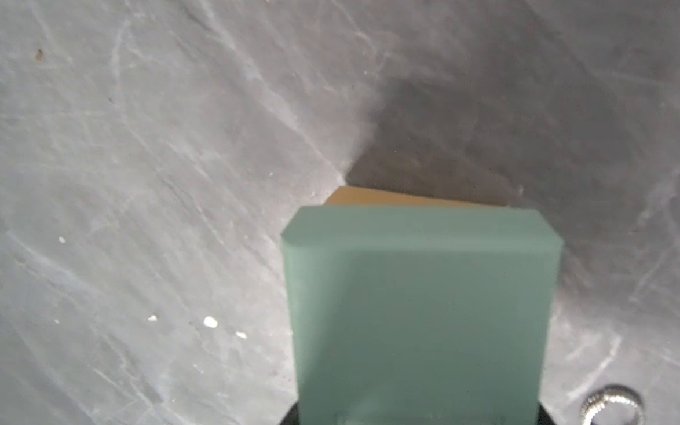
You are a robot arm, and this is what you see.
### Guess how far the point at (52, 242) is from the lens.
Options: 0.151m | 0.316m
0.151m

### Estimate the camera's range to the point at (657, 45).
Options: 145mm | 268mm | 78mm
78mm

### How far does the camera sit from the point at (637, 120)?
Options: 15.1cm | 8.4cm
8.4cm

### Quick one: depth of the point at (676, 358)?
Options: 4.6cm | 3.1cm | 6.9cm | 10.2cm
10.2cm

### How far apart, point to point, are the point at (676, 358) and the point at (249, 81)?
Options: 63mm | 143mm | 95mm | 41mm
143mm

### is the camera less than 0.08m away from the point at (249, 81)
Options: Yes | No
No

